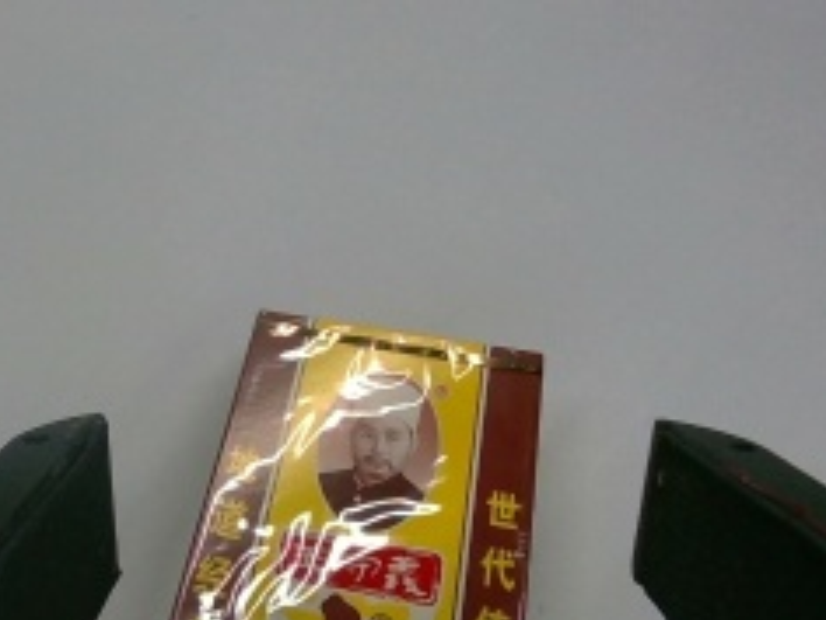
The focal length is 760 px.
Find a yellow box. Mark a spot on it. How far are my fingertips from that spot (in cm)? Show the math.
Where the fingertips would meet: at (369, 471), depth ~ 11.4 cm
Yellow box: at (351, 597), depth ~ 12.9 cm
Ahead = object depth - fingertip depth = 12.9 - 11.4 = 1.5 cm
Right of the fingertips ~ -0.2 cm
Down from the fingertips ~ 2.2 cm
Distance = sqrt(ahead**2 + right**2 + down**2) = sqrt(1.5**2 + (-0.2)**2 + 2.2**2) = 2.7 cm
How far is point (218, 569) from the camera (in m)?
0.132
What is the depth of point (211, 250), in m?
0.198
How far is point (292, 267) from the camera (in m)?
0.194
